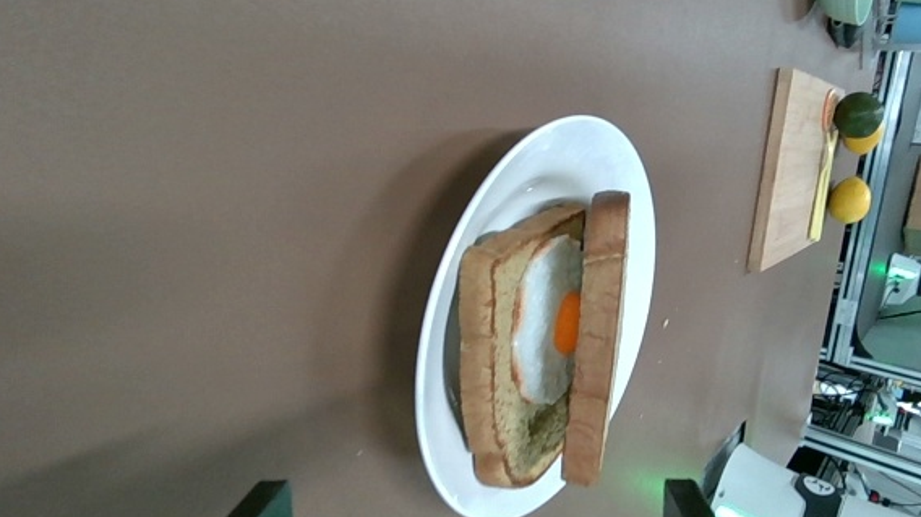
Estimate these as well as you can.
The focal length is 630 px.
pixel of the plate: <532, 208>
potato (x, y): not visible
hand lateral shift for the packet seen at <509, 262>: not in view
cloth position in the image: not in the image
